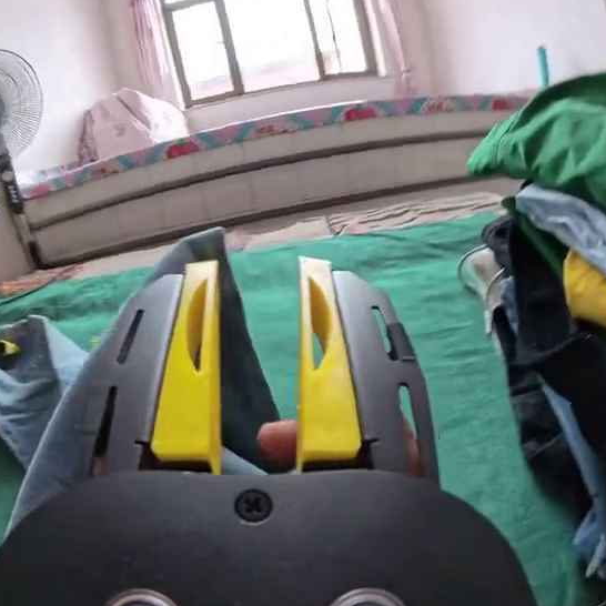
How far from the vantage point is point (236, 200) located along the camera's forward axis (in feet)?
5.92

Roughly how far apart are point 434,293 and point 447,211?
22.78 inches

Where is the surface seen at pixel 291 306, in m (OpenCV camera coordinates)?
(-0.024, 0.008, 0.665)

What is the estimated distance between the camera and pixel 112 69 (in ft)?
9.49

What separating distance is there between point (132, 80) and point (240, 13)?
178.7 centimetres

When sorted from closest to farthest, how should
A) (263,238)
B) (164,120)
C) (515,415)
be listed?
(515,415) < (263,238) < (164,120)

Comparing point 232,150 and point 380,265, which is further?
point 232,150

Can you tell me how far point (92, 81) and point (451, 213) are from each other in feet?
13.17

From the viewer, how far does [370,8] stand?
3280 millimetres

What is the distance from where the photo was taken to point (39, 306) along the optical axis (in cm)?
90.0

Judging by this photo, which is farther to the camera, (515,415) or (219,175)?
(219,175)

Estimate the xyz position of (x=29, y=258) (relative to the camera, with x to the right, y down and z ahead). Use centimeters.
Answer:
(-170.2, -24.7, 148.5)

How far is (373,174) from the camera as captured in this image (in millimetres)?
1864

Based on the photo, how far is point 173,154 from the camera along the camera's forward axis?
5.313ft

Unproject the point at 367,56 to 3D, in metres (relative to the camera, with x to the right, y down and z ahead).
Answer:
(1.050, -3.514, 3.668)

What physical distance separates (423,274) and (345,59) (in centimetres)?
451.3

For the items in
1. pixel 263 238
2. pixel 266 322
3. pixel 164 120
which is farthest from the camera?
pixel 164 120

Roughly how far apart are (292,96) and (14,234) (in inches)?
145.75

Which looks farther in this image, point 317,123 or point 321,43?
point 321,43

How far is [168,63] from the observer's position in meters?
3.17

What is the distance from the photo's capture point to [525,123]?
1.220ft

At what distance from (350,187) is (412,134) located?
54.2cm

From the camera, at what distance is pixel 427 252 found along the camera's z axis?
77.1 centimetres
